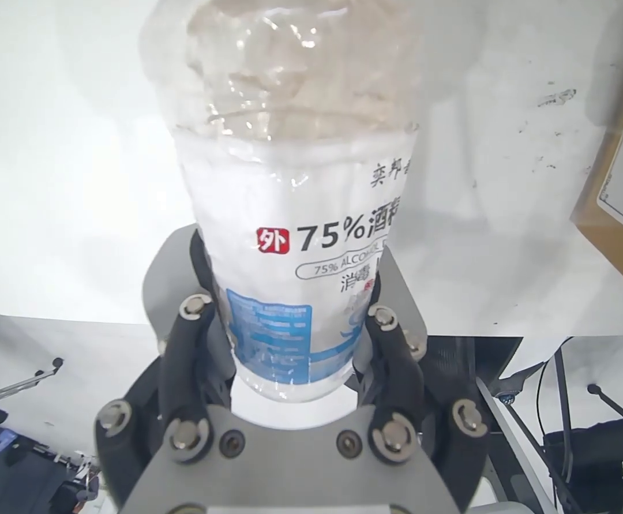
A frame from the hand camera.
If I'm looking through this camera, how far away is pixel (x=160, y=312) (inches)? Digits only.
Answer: 3.7
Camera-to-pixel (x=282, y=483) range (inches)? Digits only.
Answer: 2.1
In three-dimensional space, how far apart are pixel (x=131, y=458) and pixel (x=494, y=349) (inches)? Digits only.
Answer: 31.9
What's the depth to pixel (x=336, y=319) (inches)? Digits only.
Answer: 3.4
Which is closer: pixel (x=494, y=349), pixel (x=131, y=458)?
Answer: pixel (x=131, y=458)
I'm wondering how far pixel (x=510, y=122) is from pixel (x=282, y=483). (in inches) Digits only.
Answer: 5.2
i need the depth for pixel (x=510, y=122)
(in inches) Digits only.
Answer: 4.0
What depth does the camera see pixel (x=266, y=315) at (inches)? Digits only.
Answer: 3.2
